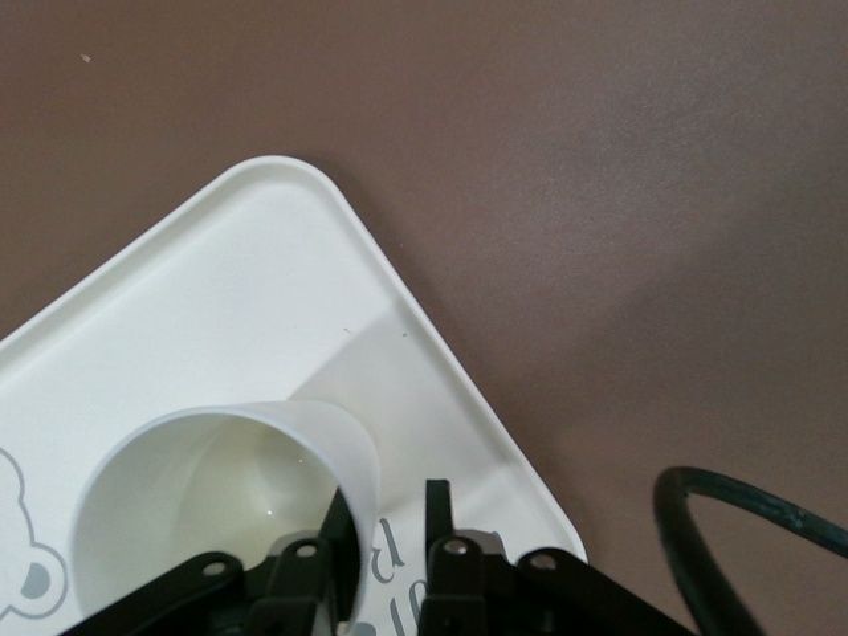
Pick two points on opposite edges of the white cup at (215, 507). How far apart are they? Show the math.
Physical size ≈ 8.7 cm
Edges: (78, 507), (376, 507)
Size in the image = 376 − 78 = 298 px
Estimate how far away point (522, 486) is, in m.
0.201
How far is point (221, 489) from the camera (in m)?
0.193
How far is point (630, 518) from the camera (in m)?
0.201
